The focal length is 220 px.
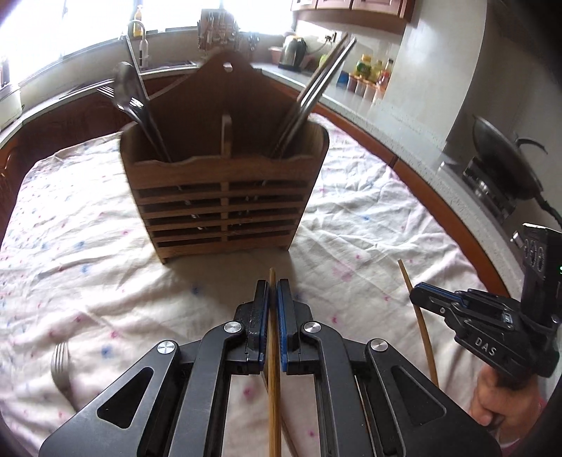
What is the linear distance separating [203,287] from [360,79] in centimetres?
110.3

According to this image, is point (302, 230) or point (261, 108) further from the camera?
point (302, 230)

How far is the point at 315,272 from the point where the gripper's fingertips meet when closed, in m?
0.108

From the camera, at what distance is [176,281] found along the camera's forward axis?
19.1 cm

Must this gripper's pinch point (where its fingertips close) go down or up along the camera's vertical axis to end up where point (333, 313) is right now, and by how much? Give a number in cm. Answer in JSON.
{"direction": "down", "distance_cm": 4.7}

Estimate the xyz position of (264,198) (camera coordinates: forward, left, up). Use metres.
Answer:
(0.178, 0.005, 0.027)

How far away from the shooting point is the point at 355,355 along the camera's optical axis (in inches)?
2.54

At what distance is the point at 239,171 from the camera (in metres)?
0.145

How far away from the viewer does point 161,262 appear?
7.84 inches

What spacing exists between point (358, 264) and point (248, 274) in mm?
129

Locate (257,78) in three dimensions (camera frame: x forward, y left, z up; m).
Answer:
(0.150, 0.010, 0.128)

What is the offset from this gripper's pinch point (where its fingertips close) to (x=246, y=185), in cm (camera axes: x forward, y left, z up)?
(2.9, 1.7, 6.9)

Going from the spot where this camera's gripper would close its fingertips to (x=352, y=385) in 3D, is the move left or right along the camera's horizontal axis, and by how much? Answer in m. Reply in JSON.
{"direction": "right", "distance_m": 0.024}

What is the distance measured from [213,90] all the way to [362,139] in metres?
0.525

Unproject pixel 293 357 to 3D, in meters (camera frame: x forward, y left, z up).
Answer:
(0.068, -0.008, -0.046)

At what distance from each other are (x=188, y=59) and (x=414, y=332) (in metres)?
1.711

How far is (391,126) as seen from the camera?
0.547m

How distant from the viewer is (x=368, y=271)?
23.7 cm

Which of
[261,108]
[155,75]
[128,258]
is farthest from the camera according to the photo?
[155,75]

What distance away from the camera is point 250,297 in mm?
196

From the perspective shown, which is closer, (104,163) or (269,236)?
(269,236)

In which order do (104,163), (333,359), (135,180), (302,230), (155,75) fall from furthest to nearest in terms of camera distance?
1. (155,75)
2. (104,163)
3. (302,230)
4. (135,180)
5. (333,359)

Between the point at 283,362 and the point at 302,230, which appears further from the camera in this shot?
the point at 302,230

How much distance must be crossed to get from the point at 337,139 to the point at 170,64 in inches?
47.24

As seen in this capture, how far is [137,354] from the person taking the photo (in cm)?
13.6

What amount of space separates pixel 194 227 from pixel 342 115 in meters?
0.604

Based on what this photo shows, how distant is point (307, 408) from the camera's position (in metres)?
0.133
